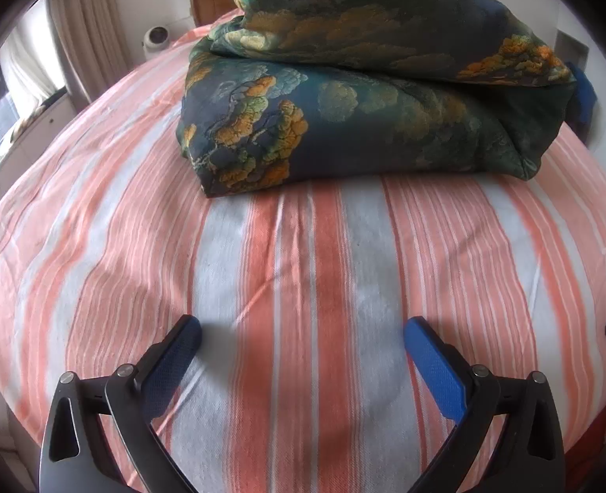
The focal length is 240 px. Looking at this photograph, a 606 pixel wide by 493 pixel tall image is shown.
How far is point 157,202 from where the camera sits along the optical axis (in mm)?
118

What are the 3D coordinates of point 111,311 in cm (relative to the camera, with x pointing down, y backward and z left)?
(3.0, -8.7, 9.1)

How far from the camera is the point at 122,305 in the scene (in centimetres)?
9.0

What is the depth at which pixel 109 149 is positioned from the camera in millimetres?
166

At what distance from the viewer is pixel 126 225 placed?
0.362 feet

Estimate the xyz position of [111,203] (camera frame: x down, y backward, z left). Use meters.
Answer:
(-0.029, -0.122, 0.125)

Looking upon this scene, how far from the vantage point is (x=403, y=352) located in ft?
0.291

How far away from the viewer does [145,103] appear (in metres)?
0.227

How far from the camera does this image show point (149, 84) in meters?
0.283

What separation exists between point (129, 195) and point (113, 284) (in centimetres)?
6.2

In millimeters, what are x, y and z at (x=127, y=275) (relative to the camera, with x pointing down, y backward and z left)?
(14, -96, 86)

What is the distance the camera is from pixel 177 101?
20.6 centimetres

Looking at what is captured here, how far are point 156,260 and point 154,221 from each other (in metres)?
0.023

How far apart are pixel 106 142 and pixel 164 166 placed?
138 millimetres

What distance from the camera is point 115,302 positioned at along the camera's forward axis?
0.089 m
